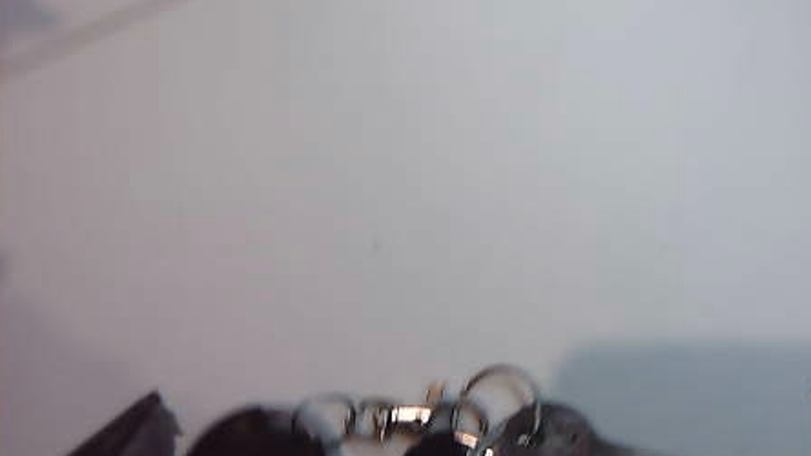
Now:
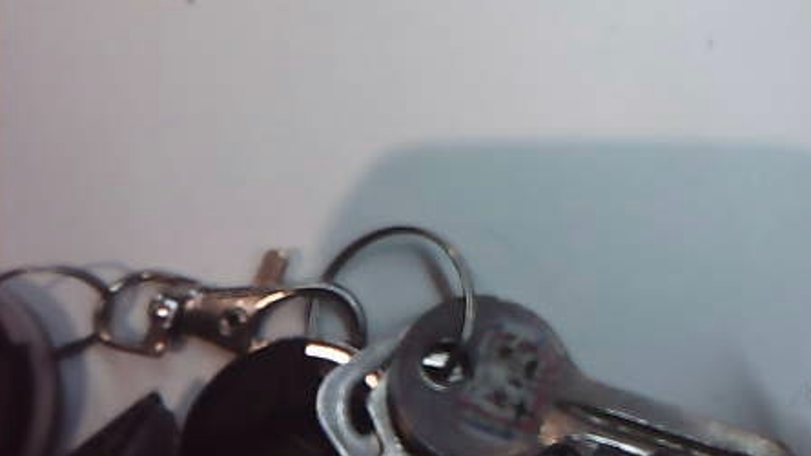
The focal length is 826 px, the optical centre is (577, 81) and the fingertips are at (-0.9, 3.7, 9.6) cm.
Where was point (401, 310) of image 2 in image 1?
[503, 413]
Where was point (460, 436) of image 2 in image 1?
out of view
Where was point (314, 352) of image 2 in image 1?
[458, 439]
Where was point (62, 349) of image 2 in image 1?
[331, 443]
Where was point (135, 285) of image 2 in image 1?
[365, 405]
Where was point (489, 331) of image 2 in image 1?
[550, 420]
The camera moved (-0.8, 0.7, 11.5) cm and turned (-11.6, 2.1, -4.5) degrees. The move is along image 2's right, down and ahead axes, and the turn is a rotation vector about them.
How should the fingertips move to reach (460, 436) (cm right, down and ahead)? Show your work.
Match in image 1: out of view, so can't triangulate
Depth: about 9.9 cm
Right of the camera = (x - centre x) * depth / focal length = (460 - 577) * 9.9 / 826 = -1.4 cm
Down from the camera = (y - centre y) * depth / focal length = (436 - 81) * 9.9 / 826 = 4.3 cm
From the fingertips = (right, down, depth) - fingertips = (-1.4, 4.3, 9.9) - (-0.9, 3.7, 9.6) = (-0.5, 0.6, 0.3) cm
Would the fingertips close on that exact spot? yes
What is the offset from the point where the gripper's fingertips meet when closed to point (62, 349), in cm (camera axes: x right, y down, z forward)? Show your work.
Match in image 1: (331, 443)
Lens distortion: small
Corrected for the turn = (331, 443) rotated by (11.6, -2.1, 4.5) degrees = (294, 241)
Parallax in x = 294 - 62 = 232 px
Pixels from centre = 294 - 577 = -283 px
Depth = (focal length * move right - pixels from centre * move ahead) / parallax = (826 * (-0.8) - (-283) * 11.5) / 232 = (-660.8 - (-3254.5)) / 232 = 2593.7 / 232 = 11.2 cm
Right of the camera = (x - centre x) * depth / focal length = (62 - 577) * 11.2 / 826 = -7.0 cm
Down from the camera = (y - centre y) * depth / focal length = (349 - 81) * 11.2 / 826 = 3.6 cm
From the fingertips = (right, down, depth) - fingertips = (-7.0, 3.6, 11.2) - (-0.9, 3.7, 9.6) = (-6.1, -0.1, 1.6) cm
Would the fingertips close on that exact spot? no
